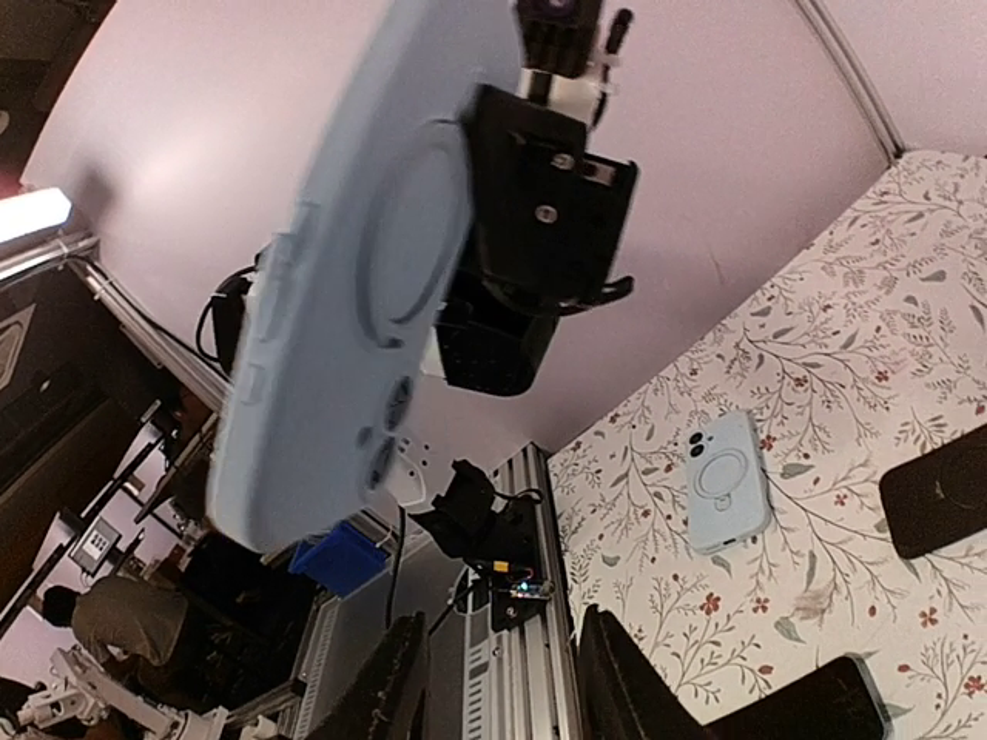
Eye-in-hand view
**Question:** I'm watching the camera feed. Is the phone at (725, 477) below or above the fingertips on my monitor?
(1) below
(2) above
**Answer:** 2

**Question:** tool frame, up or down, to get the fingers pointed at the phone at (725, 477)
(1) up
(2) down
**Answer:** 2

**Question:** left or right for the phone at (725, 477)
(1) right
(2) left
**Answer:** 1

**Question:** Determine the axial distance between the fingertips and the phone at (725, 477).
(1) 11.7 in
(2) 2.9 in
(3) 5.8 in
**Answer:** 1

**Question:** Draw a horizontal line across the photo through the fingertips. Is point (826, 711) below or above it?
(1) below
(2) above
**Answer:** 1

